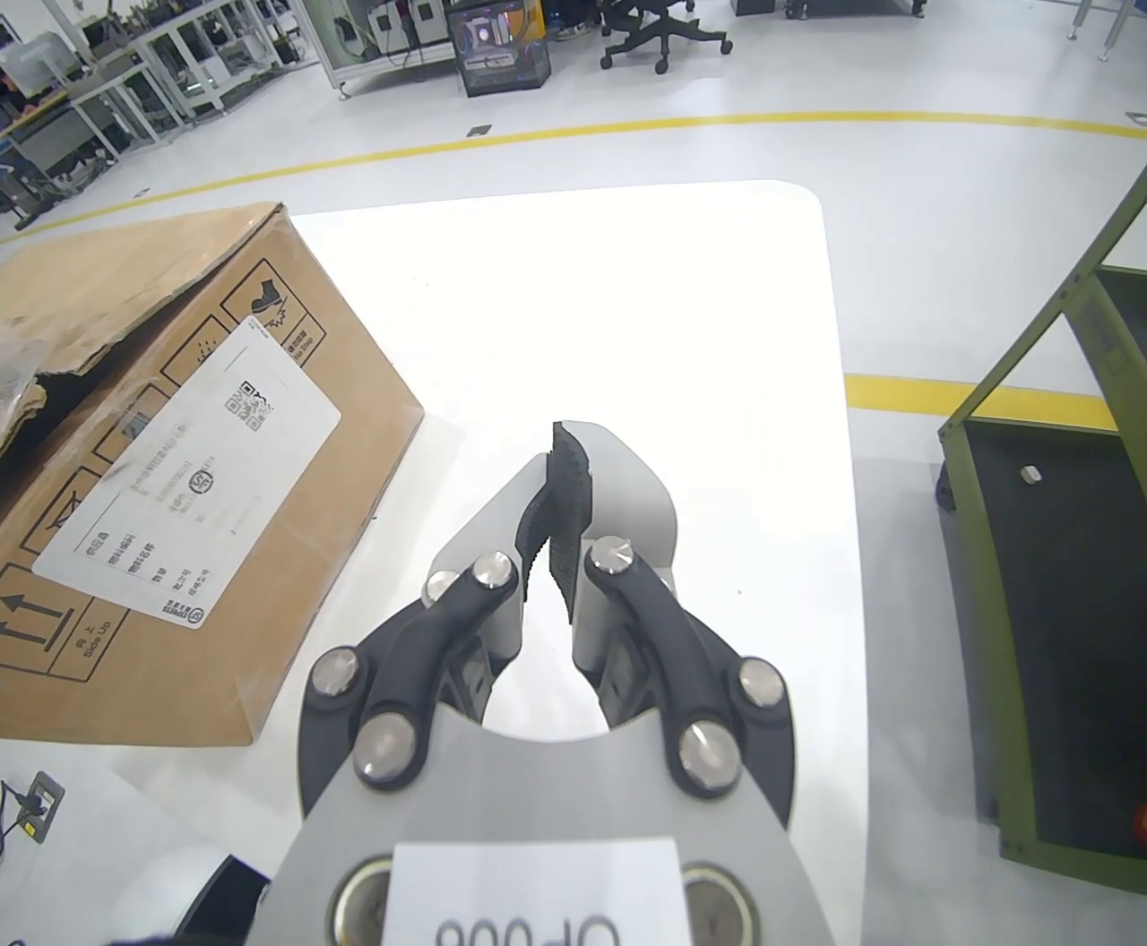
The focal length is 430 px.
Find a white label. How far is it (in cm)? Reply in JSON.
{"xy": [180, 477], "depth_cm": 18.1}
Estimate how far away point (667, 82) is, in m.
2.037
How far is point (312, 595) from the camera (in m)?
0.258
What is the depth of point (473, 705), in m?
0.083
